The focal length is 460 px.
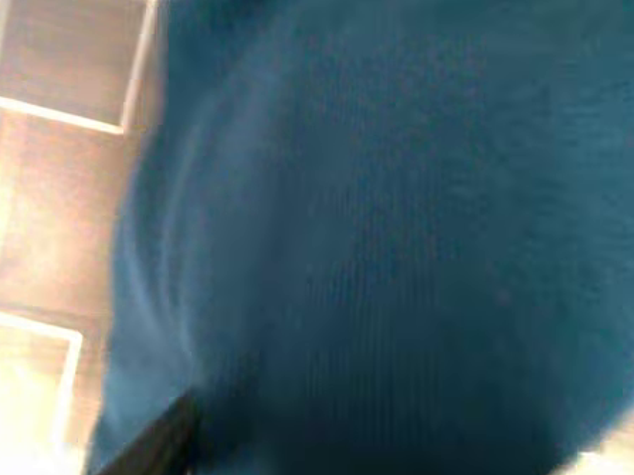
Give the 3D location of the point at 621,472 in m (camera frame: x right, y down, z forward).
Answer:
(0.160, 0.124, 0.241)

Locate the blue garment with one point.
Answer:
(420,244)

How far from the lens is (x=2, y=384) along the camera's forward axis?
0.228 metres

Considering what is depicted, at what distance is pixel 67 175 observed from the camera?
228 millimetres

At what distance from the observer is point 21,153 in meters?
0.228

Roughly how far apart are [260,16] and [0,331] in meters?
0.202

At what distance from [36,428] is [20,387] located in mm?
23

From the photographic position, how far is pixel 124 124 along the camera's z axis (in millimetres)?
229

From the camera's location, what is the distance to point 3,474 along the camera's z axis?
229mm

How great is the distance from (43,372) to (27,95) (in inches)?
5.50

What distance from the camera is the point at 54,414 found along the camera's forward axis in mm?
229

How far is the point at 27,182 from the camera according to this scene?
228 mm

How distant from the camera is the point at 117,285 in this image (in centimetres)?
22.9

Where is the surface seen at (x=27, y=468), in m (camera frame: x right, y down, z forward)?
(-0.149, 0.119, 0.229)

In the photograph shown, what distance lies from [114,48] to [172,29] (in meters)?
0.031
